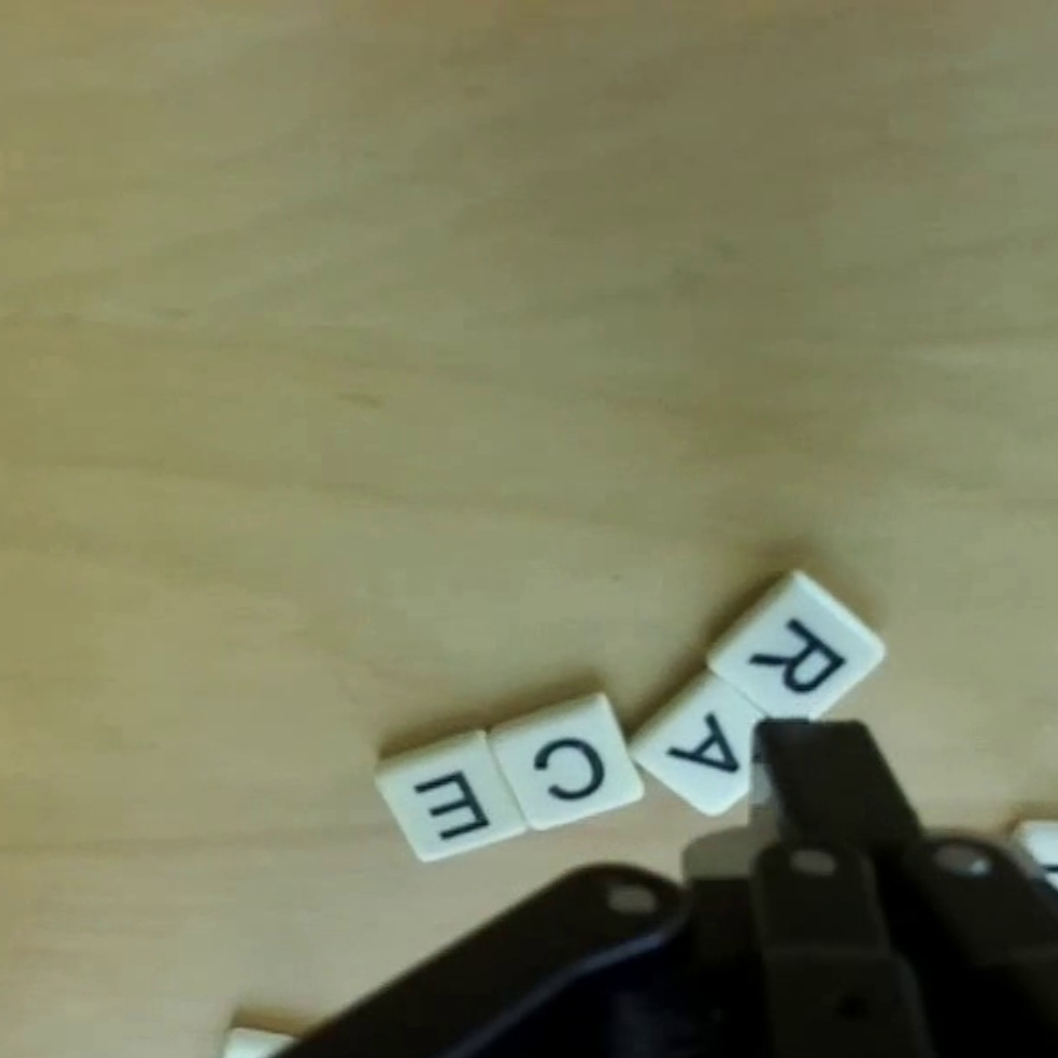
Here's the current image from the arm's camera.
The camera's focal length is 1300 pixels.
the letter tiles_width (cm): 1.9
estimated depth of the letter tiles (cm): 19.4
